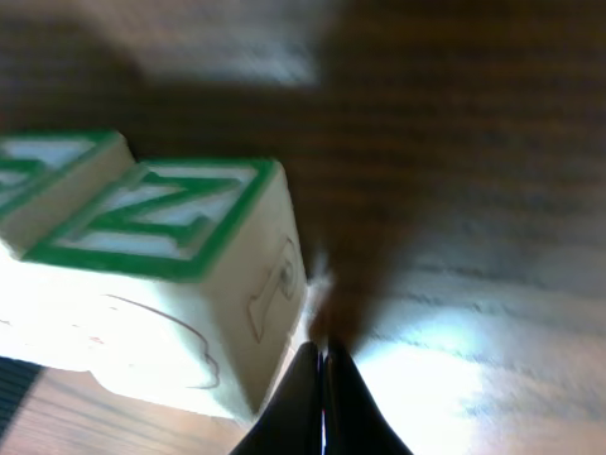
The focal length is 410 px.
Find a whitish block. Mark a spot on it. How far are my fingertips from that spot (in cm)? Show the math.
Where the fingertips would meet: at (316, 376), depth ≈ 9.5 cm
Whitish block: at (182, 292), depth ≈ 4.9 cm
Ahead = object depth − fingertip depth = 4.9 − 9.5 = -4.6 cm
Right of the fingertips ≈ -1.6 cm
Down from the fingertips ≈ -2.7 cm
Straight-line distance = √(ahead² + right² + down²) = √((-4.6)² + (-1.6)² + (-2.7)²) = 5.6 cm
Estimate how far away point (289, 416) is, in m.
0.061
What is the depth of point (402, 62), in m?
0.054
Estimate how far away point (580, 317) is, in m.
0.071
